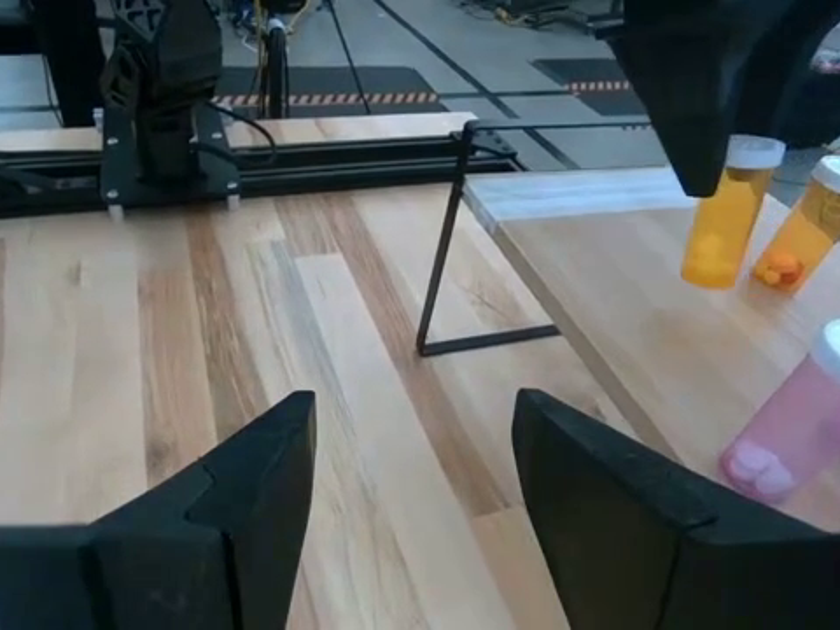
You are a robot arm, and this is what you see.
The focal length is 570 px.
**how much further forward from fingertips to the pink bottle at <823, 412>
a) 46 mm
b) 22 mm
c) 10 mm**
a

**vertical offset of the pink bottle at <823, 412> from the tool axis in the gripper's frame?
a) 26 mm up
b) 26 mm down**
b

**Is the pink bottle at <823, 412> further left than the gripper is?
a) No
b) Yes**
a

